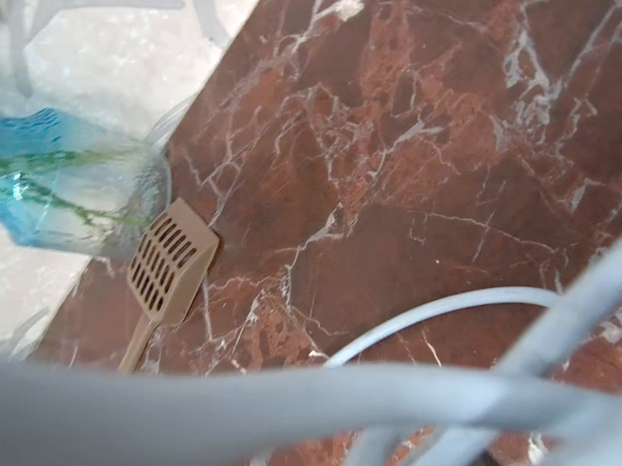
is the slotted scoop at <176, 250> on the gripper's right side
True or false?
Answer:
false
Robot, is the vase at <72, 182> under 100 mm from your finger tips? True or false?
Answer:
false
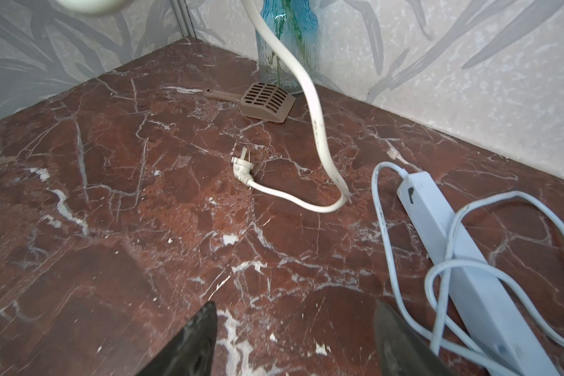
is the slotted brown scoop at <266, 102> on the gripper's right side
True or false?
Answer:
false
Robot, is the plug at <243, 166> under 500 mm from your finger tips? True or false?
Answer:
true
